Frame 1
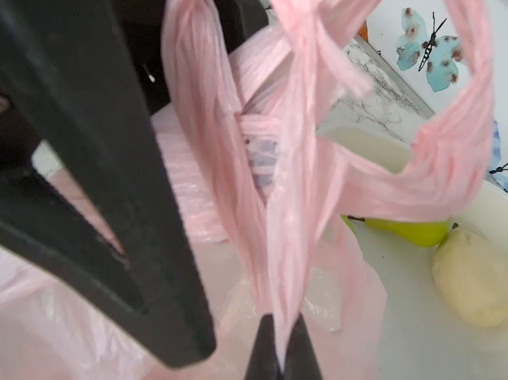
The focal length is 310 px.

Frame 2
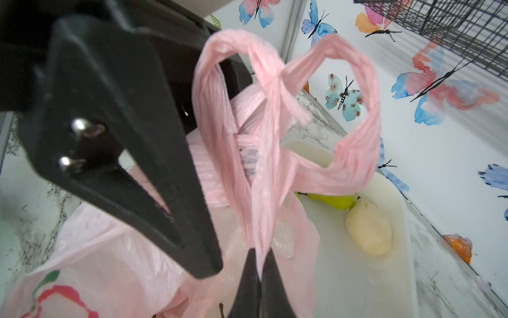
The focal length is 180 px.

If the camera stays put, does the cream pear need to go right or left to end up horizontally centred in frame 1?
left
